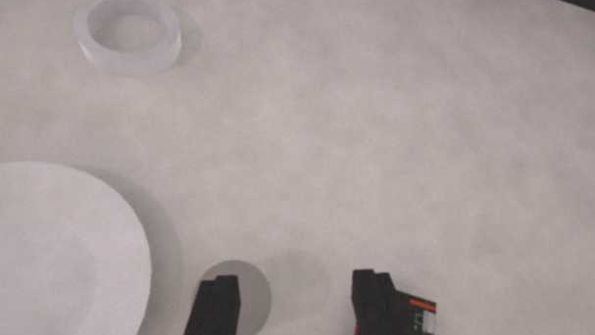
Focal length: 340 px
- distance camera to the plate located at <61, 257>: 26.5 cm
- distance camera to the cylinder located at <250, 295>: 23.0 cm
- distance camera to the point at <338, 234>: 32.9 cm
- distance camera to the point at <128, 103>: 33.5 cm
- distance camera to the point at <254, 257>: 30.2 cm
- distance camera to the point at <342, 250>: 32.4 cm
